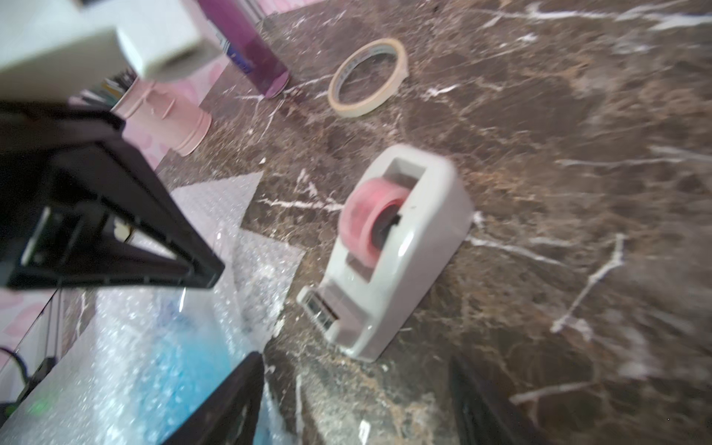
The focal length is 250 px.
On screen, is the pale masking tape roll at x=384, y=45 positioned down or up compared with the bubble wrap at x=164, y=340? up
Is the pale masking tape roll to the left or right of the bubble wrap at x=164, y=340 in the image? right
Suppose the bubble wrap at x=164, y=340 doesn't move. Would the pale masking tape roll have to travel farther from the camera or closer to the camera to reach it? closer
